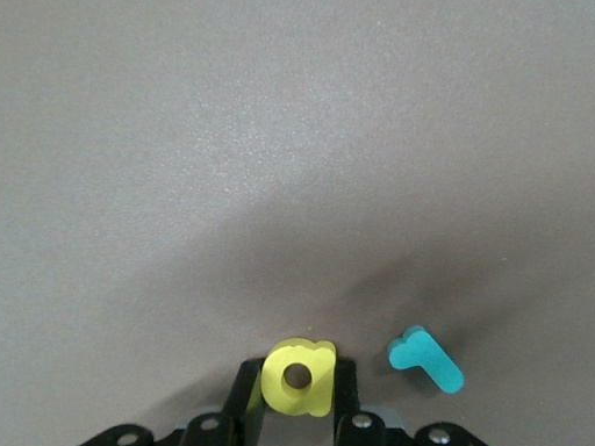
**Estimate how far from the lens pixel (547, 249) is. Answer in cm. Digits only.**
15

**What distance separates pixel (514, 22) from the camera in cm? Digits only.**
15

**Determine whether pixel (351, 132) is located at a distance greater than 36 cm from the camera. True or false?**
false

**Give me the depth of pixel (485, 365). Answer in cm. Digits only.**
15

**How distant is pixel (514, 22) from pixel (351, 132) in cm? Digits only.**
7

